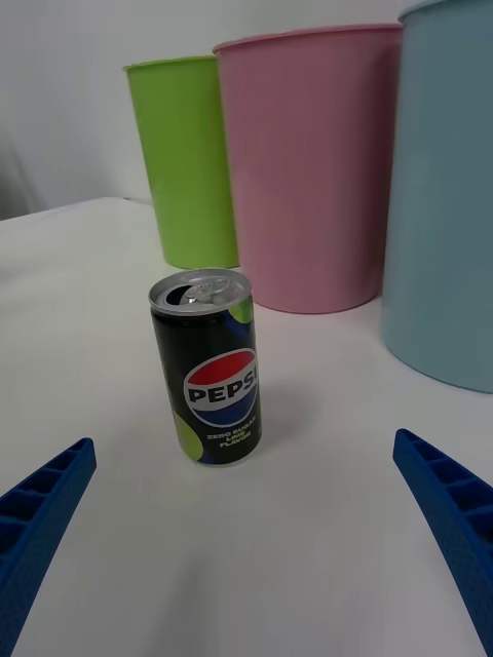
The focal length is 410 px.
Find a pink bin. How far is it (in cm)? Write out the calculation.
Position in the image: (310, 140)
Edges: (306, 31), (340, 309)
Apparent span = √((340 - 306)² + (309 - 31)²) = 280 px
Real span ≈ 21.7 cm
Depth = focal length · real span / apparent span = 410 · 21.7 / 280 = 31.8 cm
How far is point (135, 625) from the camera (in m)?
0.17
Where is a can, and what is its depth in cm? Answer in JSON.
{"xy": [204, 334], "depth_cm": 18.8}
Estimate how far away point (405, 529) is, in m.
0.19
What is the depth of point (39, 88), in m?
0.99
